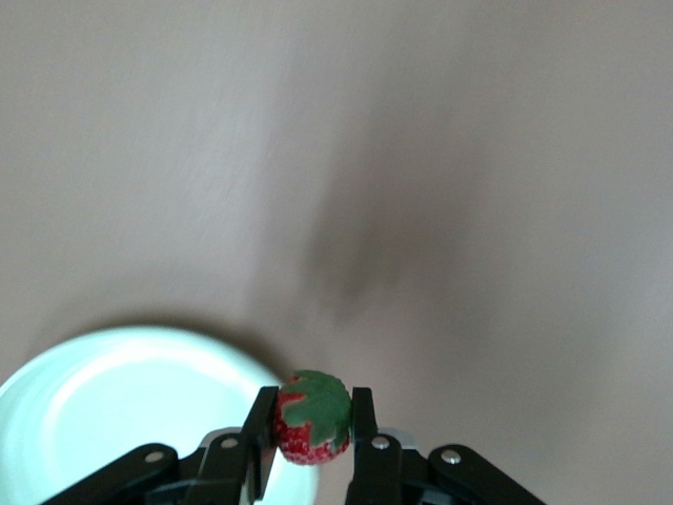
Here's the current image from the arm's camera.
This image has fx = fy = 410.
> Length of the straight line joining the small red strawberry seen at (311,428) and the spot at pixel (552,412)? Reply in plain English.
Just about 8.8 in.
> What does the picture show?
A black two-fingered gripper holds a red strawberry with a green top, with a pale mint-green round dish on a plain greyish surface behind it.
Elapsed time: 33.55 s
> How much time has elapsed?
The elapsed time is 33.55 s.
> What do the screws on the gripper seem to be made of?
Shiny metal
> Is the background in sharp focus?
No, it's blurry
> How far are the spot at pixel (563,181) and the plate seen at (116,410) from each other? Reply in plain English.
It comes to 12.1 in.
